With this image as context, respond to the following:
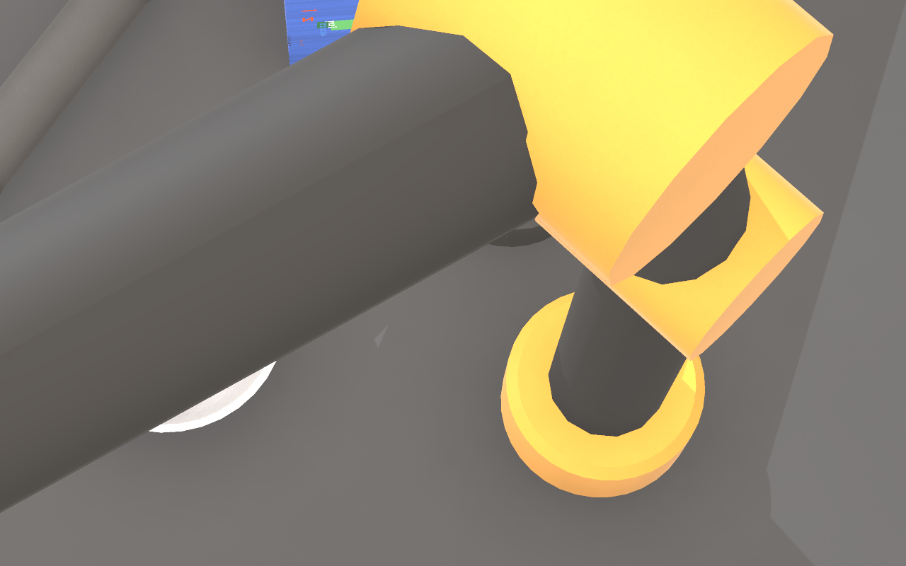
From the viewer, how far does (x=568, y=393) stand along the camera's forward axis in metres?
0.68

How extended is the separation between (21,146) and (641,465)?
10.48 inches

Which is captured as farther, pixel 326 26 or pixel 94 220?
pixel 326 26

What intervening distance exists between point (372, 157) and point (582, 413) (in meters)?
0.39

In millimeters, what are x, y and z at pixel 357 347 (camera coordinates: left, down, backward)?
(37, 25, -745)

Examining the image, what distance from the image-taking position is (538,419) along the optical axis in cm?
70.3

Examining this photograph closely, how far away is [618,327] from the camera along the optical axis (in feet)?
1.94

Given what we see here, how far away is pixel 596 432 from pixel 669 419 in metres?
0.03

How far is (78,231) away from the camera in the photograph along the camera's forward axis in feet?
1.02

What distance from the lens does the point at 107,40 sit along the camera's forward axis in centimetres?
76.4

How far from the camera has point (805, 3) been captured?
0.80m

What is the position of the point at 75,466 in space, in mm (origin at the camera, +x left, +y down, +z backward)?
(63, 31, -322)

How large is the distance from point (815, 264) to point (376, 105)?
48.0cm

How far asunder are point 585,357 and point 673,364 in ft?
0.10

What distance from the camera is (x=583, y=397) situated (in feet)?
2.20

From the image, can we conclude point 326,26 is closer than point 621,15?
No

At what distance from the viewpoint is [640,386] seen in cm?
64.1

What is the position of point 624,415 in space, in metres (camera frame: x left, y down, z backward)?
(-0.060, 0.046, -0.675)

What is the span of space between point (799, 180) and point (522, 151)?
48.0cm

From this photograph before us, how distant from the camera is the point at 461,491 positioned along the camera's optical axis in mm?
728
